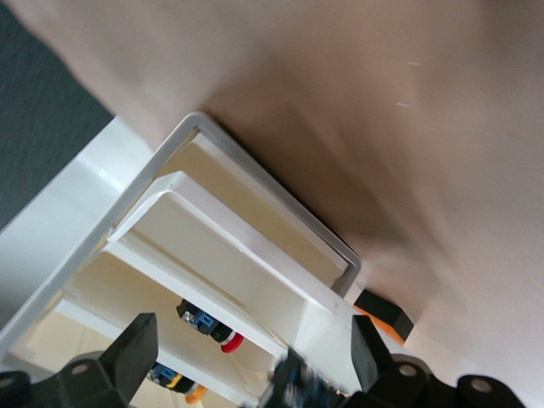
left/right distance from the fingertips to the red-capped button near (223, 342)
0.048 m to the left.
How big a vertical shift, in the tool frame, aims the gripper at the red-capped button near (223, 342)?
0.106 m down.
How far ahead, along the approach direction, is the red-capped button near (223, 342) from the gripper fingers?
Approximately 0.195 m.
